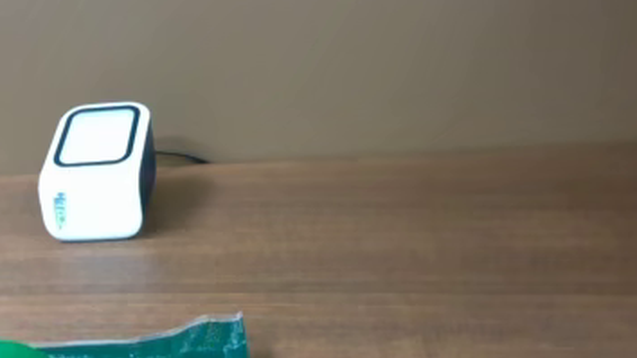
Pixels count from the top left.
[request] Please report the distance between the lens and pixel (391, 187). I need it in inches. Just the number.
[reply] 22.5
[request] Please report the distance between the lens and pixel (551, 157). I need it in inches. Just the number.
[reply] 24.2
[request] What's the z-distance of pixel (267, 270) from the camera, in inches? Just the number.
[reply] 17.7
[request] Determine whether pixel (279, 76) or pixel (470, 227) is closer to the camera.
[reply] pixel (470, 227)
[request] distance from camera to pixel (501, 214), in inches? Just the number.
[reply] 20.4
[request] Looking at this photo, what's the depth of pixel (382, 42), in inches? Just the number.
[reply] 23.1
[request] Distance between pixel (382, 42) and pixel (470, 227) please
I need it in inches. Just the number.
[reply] 8.0
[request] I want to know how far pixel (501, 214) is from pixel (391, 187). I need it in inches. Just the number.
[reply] 4.0
